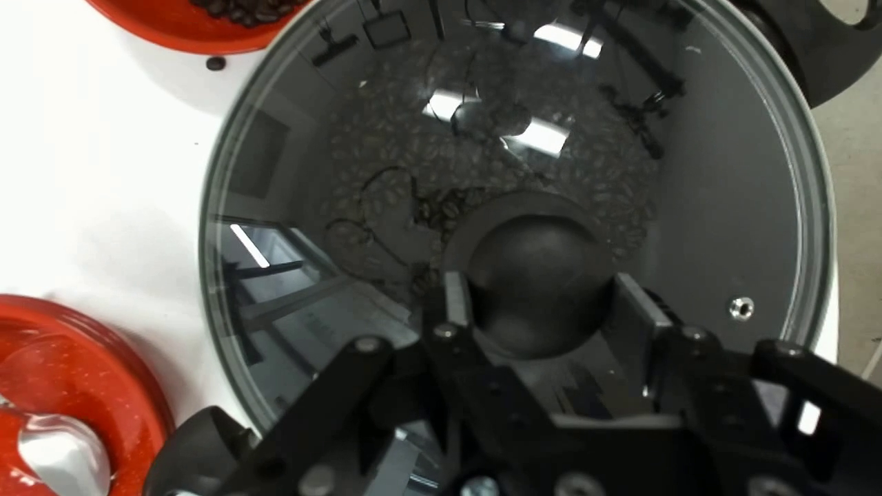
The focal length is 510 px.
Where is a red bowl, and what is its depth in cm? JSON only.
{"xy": [176, 25], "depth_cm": 25.6}
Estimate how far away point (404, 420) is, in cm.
11.8
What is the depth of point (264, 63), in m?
0.192
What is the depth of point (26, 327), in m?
0.279
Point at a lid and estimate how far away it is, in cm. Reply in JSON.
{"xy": [537, 145], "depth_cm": 20.5}
